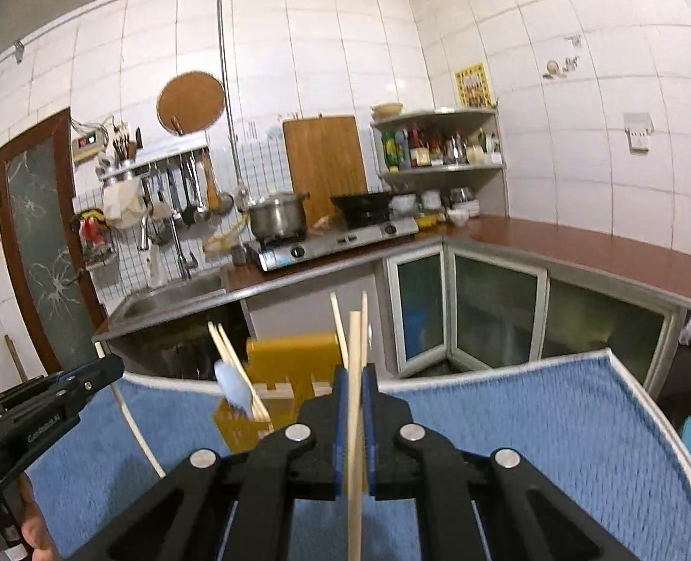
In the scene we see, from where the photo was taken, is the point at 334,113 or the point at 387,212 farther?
the point at 334,113

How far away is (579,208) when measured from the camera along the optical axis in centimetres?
114.1

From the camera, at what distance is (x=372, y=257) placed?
3.963 feet

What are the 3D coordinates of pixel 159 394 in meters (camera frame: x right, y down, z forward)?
(-0.367, 0.219, 0.497)

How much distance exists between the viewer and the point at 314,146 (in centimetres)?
156.1

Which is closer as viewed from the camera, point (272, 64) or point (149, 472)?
point (149, 472)

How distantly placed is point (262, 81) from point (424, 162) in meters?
1.000

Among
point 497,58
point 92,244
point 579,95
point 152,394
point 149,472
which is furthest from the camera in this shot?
point 497,58

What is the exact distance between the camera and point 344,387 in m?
0.107

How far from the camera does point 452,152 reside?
1.491m

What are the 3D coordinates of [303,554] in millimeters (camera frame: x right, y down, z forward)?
(-44, 268, 211)

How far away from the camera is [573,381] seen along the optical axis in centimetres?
35.9

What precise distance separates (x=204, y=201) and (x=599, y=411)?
1574mm

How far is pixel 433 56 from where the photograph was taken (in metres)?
1.632

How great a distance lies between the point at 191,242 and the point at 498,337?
150.8 centimetres

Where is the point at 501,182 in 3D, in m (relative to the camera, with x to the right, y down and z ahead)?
(0.887, -0.569, 1.538)

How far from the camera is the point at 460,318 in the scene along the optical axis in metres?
1.404

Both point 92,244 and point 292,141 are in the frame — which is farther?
point 292,141

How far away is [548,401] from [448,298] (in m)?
1.093

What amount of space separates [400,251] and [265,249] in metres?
0.547

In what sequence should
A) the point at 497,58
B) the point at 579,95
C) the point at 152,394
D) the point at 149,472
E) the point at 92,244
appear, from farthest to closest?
1. the point at 497,58
2. the point at 92,244
3. the point at 579,95
4. the point at 152,394
5. the point at 149,472

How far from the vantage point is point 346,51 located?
1.505 m

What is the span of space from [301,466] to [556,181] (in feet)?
5.436
